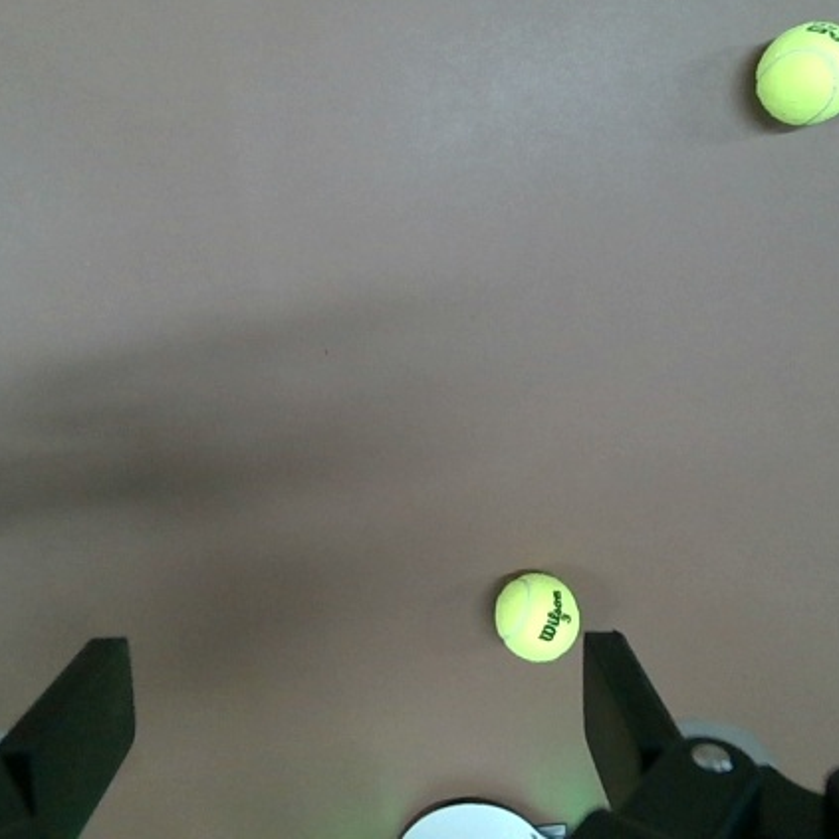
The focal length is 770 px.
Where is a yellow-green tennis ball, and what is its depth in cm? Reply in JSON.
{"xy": [812, 66], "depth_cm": 50.6}
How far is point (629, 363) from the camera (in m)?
0.615
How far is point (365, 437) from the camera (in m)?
0.633
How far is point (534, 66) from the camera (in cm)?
56.4
